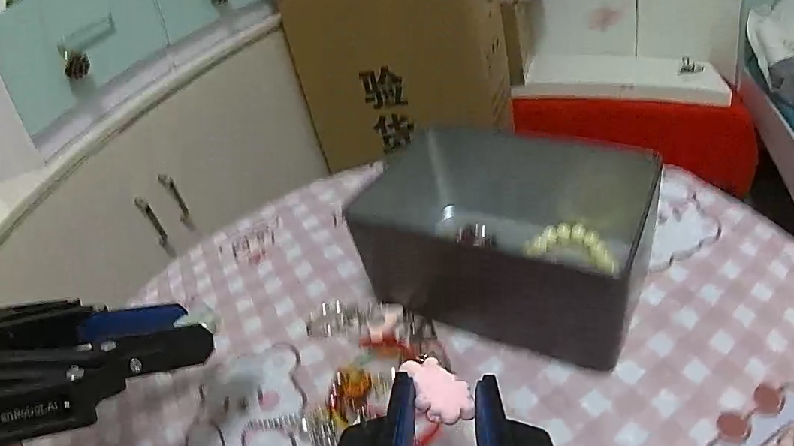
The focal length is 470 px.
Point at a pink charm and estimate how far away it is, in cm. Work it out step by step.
Location: (445, 395)
Edge pixels: (426, 361), (455, 423)
Apparent size = √((455 − 426)² + (423 − 361)²) = 68 px
Physical size ≈ 2.0 cm
Depth = focal length × physical size ÷ apparent size = 470 × 2.0 ÷ 68 = 13.8 cm
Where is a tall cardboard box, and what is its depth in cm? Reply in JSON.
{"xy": [399, 46], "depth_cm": 89.3}
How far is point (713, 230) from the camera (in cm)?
25.7
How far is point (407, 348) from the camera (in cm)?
24.3
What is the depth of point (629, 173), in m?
0.230
